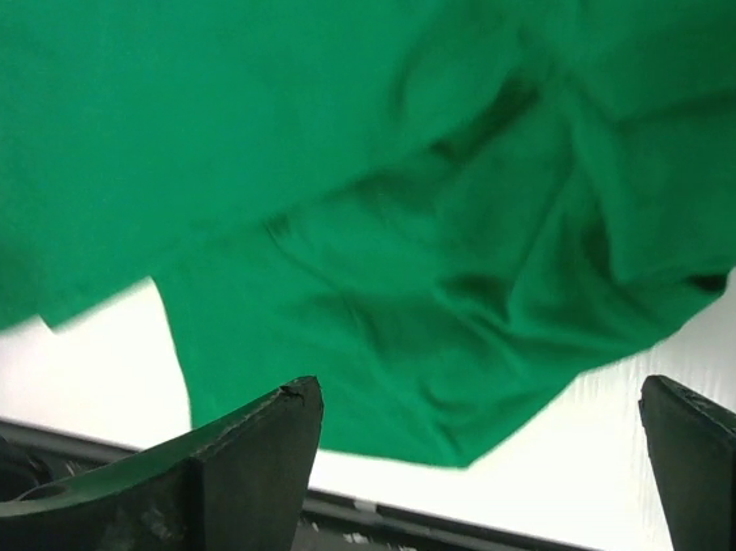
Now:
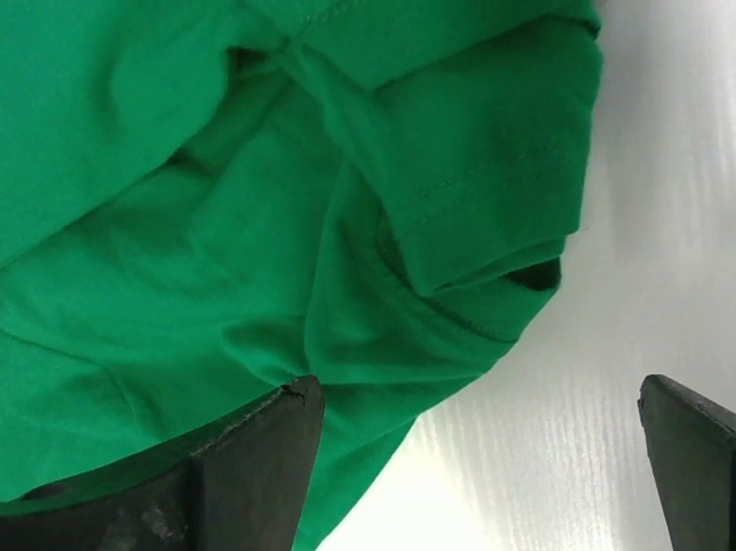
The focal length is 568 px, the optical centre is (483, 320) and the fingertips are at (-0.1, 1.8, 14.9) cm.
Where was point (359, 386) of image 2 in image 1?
[541, 341]
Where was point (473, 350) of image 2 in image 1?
[640, 330]
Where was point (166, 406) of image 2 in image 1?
[382, 328]
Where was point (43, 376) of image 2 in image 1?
[297, 289]
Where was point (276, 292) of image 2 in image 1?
[491, 257]
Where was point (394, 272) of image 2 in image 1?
[590, 259]
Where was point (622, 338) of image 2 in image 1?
out of view
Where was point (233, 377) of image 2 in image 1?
[436, 316]
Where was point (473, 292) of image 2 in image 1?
[656, 285]
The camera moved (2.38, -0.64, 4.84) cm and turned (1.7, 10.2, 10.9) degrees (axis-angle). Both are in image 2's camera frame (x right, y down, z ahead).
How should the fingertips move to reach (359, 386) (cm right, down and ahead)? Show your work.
Same point in image 1: (541, 341)
Lens distortion: small
Without the rotation = (541, 341) rotated by (-1.7, -10.2, -10.9) degrees = (445, 356)
Shift in x = 445 - 359 = 86 px
Pixels from centre = 445 - 483 = -38 px
Depth = (focal length × move right - pixels from centre × move ahead) / shift = (568 × 2.38 - (-38) × 4.84) / 86 = (1351.84 - (-183.92)) / 86 = 1535.76 / 86 = 17.9 cm
Right of the camera = (x - centre x) × depth / focal length = (359 - 483) × 17.9 / 568 = -3.9 cm
Down from the camera = (y - centre y) × depth / focal length = (386 - 320) × 17.9 / 568 = 2.1 cm
From the fingertips = (right, down, depth) - fingertips = (-3.9, 2.1, 17.9) - (-0.1, 1.8, 14.9) = (-3.8, 0.3, 3.0) cm
Between the fingers? no
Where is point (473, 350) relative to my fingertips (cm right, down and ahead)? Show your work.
Same point in image 1: (640, 330)
Lens distortion: small
Without the rotation = (640, 330) rotated by (-1.7, -10.2, -10.9) degrees = (536, 327)
Shift in x = 536 - 473 = 63 px
Pixels from centre = 536 - 483 = 53 px
Depth = (focal length × move right - pixels from centre × move ahead) / shift = (568 × 2.38 - 53 × 4.84) / 63 = (1351.84 - 256.52) / 63 = 1095.32 / 63 = 17.4 cm
Right of the camera = (x - centre x) × depth / focal length = (473 - 483) × 17.4 / 568 = -0.3 cm
Down from the camera = (y - centre y) × depth / focal length = (350 - 320) × 17.4 / 568 = 0.9 cm
From the fingertips = (right, down, depth) - fingertips = (-0.3, 0.9, 17.4) - (-0.1, 1.8, 14.9) = (-0.2, -0.9, 2.5) cm
Between the fingers? no
